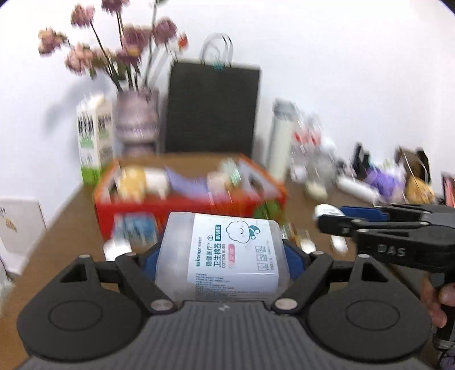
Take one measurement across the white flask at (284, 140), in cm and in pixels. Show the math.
True size ≈ 6.9 cm
Opposite edges: (269, 139), (293, 142)
Apparent size = √((293 - 269)² + (142 - 139)²) = 24 px
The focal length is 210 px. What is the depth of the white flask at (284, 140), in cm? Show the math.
Depth = focal length × true size / apparent size = 210 × 6.9 / 24 = 60.4 cm
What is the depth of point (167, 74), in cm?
57.9
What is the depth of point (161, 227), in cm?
31.9
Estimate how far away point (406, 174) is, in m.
0.741
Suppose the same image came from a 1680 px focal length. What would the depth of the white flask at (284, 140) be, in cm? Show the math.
Depth = focal length × true size / apparent size = 1680 × 6.9 / 24 = 483.0 cm
